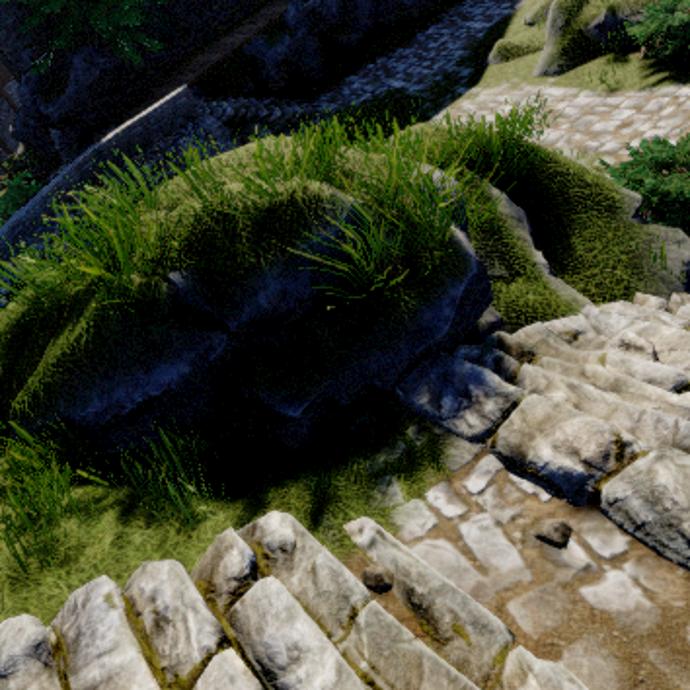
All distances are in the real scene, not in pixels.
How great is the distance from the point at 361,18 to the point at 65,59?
9495mm

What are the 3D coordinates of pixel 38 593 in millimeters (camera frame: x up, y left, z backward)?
(-1381, 1723, -3368)

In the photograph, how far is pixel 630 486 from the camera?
3.39 metres

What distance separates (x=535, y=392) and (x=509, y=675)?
1.90m

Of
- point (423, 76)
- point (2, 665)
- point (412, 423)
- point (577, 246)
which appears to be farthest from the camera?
point (423, 76)

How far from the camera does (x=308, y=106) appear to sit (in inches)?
701

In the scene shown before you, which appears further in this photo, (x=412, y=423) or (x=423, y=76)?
(x=423, y=76)

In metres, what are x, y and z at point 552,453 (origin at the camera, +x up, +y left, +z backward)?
(-0.60, -1.14, -3.69)

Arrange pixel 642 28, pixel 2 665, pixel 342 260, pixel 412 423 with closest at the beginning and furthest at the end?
pixel 2 665
pixel 412 423
pixel 342 260
pixel 642 28

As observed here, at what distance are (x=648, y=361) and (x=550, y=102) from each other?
8537mm

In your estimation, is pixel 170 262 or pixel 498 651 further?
pixel 170 262

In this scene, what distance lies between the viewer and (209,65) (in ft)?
62.1

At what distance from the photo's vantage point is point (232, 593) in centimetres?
328

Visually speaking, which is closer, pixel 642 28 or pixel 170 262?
pixel 170 262

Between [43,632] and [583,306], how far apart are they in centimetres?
488

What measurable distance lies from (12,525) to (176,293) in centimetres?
190

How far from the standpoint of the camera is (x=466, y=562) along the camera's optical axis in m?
3.40

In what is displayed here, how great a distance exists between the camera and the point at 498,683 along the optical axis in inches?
112

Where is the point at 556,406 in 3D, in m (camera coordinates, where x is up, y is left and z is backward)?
(-0.36, -1.24, -3.91)

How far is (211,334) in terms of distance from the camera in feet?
14.7

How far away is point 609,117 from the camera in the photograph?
10275mm

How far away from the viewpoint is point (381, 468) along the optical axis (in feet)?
13.5

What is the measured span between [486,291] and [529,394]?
999 millimetres
